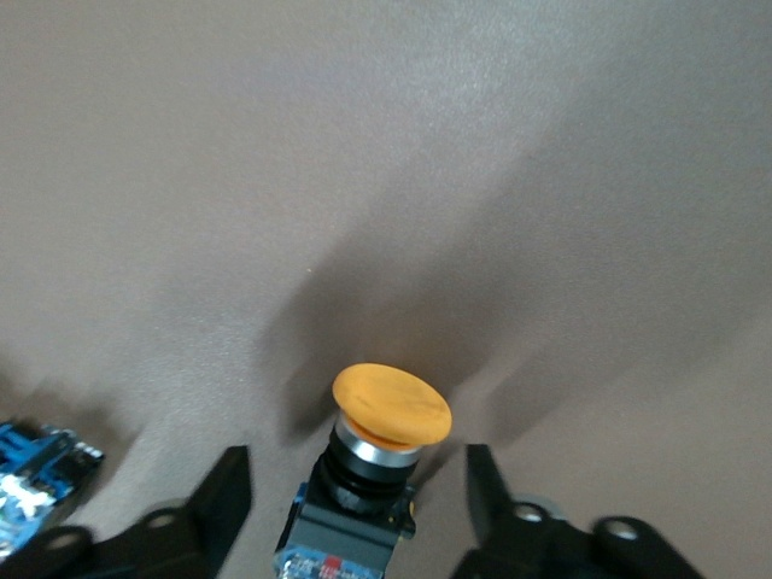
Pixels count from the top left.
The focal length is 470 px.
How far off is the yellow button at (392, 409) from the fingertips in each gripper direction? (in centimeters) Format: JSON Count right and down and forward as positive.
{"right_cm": 1.2, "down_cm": -2.8, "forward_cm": -2.3}
